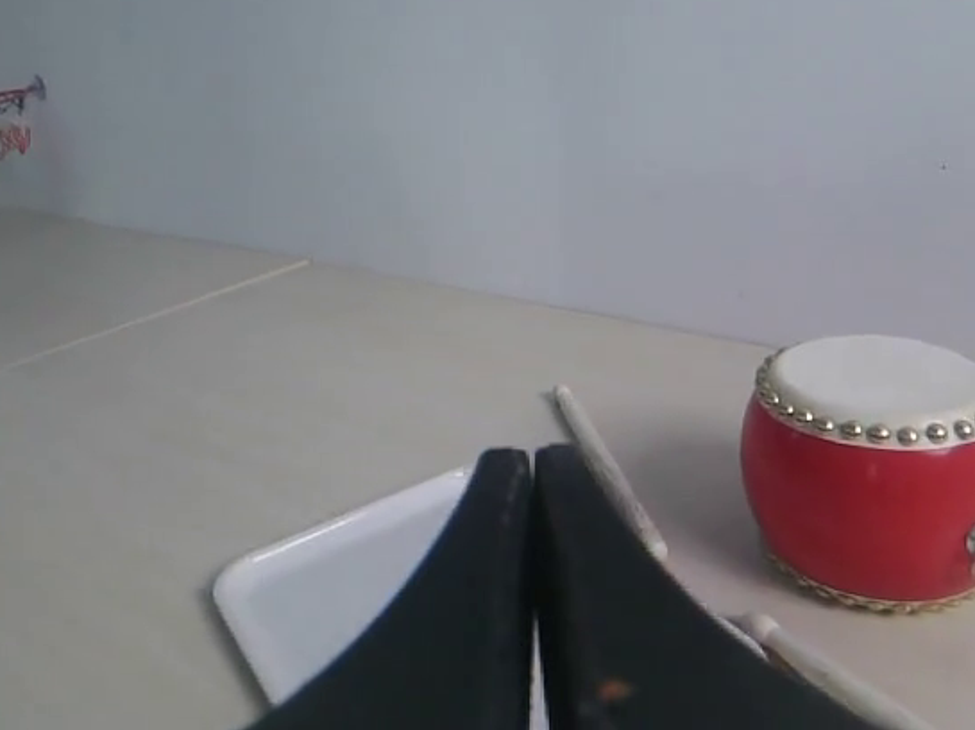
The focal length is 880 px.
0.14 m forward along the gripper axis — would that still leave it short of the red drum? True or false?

True

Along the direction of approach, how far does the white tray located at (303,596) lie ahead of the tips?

0.297 m

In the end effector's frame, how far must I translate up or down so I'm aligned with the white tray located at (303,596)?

0.268 m down

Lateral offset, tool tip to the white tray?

0.117 m to the left

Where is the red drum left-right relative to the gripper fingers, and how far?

0.171 m to the right

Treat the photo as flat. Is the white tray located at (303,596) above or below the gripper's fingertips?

Below

